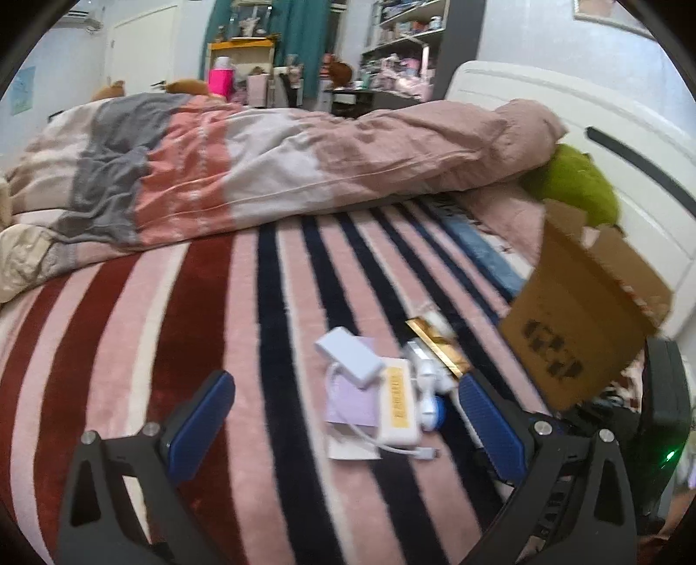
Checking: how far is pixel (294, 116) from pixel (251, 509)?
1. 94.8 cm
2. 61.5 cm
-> 2. 61.5 cm
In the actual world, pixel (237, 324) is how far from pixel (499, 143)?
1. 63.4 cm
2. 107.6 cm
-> 1. 63.4 cm
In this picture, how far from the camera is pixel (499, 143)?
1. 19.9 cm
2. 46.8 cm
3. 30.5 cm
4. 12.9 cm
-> 2. 46.8 cm
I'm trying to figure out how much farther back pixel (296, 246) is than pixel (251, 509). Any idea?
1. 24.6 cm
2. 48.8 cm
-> 1. 24.6 cm
